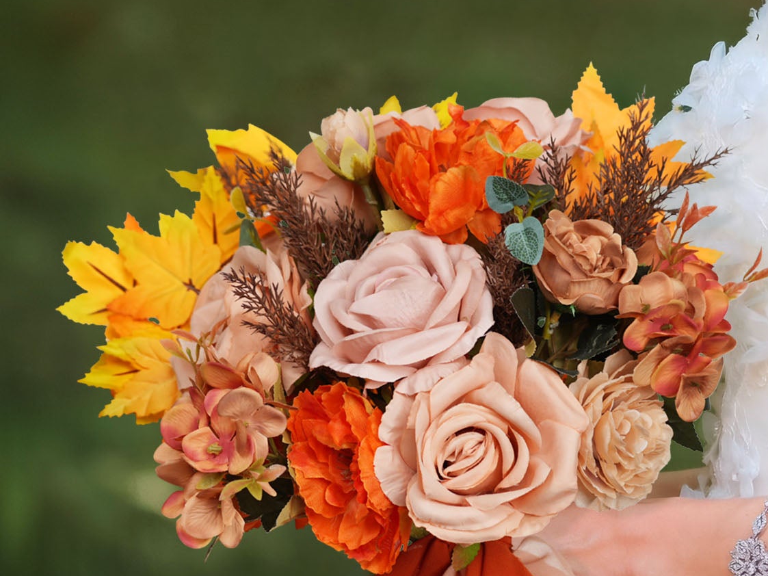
(1) Based on this photo, what's the distance between the silver rhinestone bracelet at (756, 565) and the brown astilbe sprig at (627, 183)? Report lengths in centimeters. No need to be exact.
Solution: About 19 cm.
(2) If you stretched a string from the eucalyptus sprig at (519, 202) straight to the orange ranunculus flower at (344, 475), how long would it be? Report lengths in centimeters. No need to be exact.
Solution: About 14 cm.
(3) The silver rhinestone bracelet at (756, 565): less than 35 cm from camera?
Solution: No.
(4) distance camera the brown astilbe sprig at (627, 183)
Report lengths in centimeters. No need to be exact.
Solution: About 72 cm.
